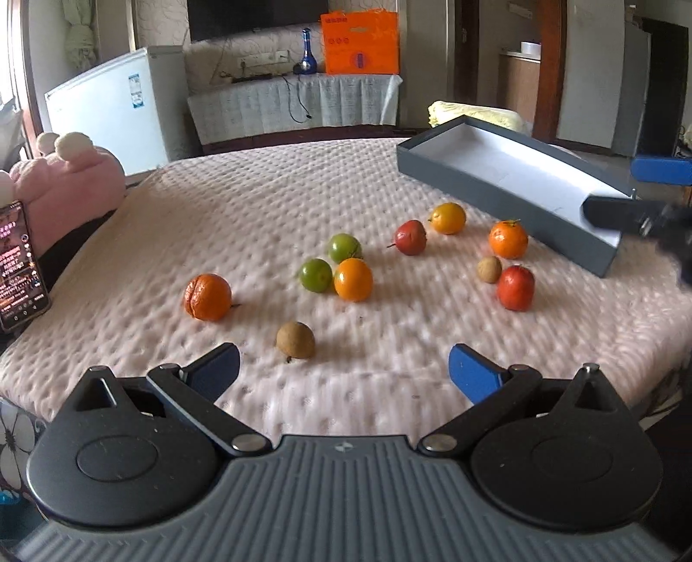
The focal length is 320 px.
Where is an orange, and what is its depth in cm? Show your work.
Pixel: (354, 276)
Endpoints: (353, 258), (353, 301)
Size in pixels = 301 - 258 = 43 px
Real size: about 3.3 cm
Depth = focal length * real size / size in pixels = 320 * 3.3 / 43 = 24.6 cm
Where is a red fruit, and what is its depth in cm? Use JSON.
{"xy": [517, 283], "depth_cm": 21.9}
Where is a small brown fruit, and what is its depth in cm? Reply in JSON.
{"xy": [488, 270], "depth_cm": 25.5}
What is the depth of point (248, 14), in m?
1.520
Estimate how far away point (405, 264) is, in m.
0.289
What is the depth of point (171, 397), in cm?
7.2
